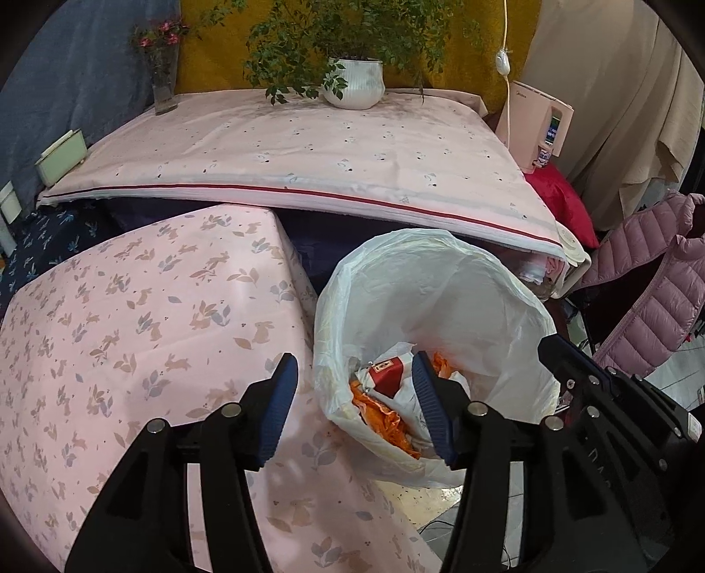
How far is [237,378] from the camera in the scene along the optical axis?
0.204 metres

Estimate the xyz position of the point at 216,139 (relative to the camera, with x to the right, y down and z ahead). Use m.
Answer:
(-0.274, -0.291, 0.434)

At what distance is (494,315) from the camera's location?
1.039 ft

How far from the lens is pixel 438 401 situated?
8.4 centimetres

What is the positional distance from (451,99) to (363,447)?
952 millimetres

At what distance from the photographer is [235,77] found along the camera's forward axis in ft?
2.465

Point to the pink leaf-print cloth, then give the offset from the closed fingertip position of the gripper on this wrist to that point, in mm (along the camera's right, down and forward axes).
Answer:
(132, 318), offset (-246, 1, 96)

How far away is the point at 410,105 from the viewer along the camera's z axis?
0.654 metres

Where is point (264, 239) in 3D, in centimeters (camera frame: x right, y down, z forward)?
(-10.9, -5.7, 31.4)

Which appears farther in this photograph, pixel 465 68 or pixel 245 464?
pixel 465 68

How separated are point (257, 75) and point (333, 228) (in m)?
0.512

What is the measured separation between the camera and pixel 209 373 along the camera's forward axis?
204 millimetres

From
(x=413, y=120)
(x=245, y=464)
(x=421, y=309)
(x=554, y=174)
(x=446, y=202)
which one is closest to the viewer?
(x=245, y=464)

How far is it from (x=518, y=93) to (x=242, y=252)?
28.55 inches

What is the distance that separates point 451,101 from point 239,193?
2.485ft

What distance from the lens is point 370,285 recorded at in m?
0.310

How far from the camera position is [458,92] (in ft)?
2.187

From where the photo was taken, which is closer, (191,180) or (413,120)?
(191,180)

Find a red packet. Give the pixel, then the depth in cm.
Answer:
[388,375], 36.7 cm
